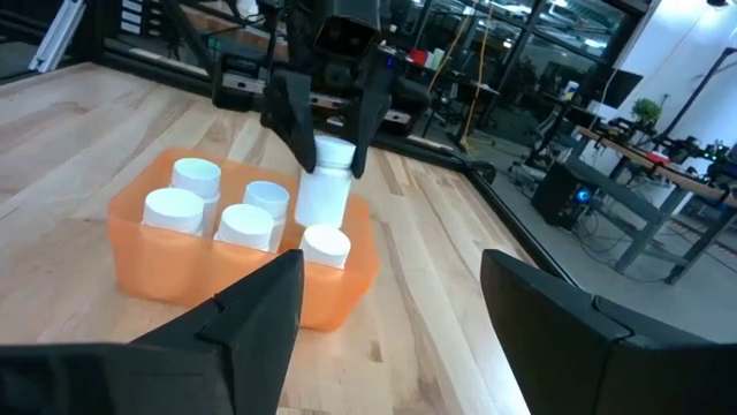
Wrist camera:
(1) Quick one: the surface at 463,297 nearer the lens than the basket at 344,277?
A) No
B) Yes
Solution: A
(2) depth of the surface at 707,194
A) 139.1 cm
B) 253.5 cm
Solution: B
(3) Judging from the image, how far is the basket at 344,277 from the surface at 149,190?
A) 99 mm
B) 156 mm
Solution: B
